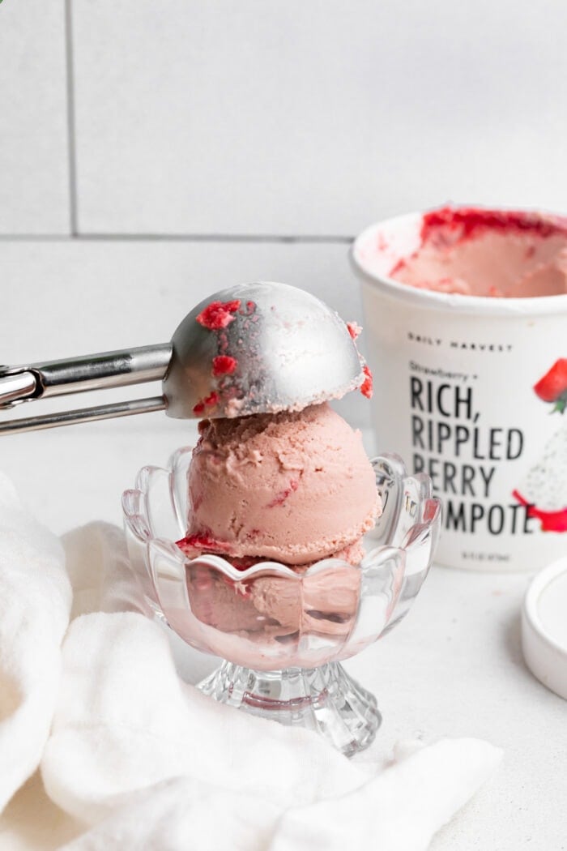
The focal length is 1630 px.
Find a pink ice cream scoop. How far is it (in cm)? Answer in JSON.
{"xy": [280, 487], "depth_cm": 50.3}
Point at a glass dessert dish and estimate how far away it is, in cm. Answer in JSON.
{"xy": [286, 602], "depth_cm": 48.6}
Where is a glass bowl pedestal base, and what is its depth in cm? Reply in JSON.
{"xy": [302, 701], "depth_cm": 52.6}
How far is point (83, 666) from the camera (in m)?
0.48
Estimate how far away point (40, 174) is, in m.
0.69
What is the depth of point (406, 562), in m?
0.50
